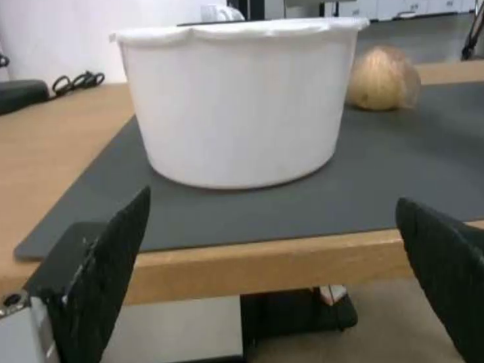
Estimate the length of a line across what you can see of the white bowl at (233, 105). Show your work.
True size ≈ 17.9 cm
Edge pixels: (136, 111), (343, 99)
Size in the image = √((343 − 136)² + (111 − 99)²) = 207 px
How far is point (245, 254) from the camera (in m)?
0.214
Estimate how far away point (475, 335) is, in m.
0.087
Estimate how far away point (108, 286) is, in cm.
9.7
